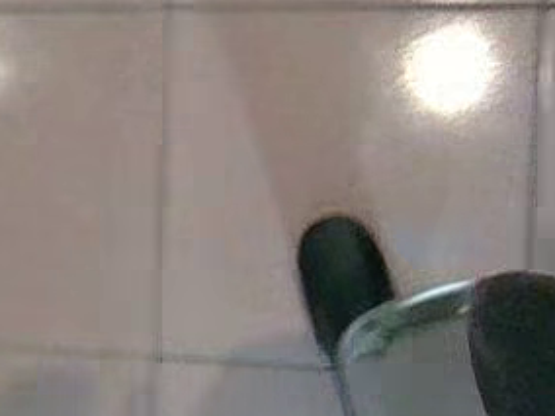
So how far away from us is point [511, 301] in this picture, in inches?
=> about 3.9 inches
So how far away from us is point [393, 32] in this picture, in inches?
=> about 25.0 inches
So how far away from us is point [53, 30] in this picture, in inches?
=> about 25.2 inches
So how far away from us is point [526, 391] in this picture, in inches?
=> about 3.7 inches
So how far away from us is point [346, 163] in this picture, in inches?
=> about 25.1 inches
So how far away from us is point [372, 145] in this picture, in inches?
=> about 25.0 inches
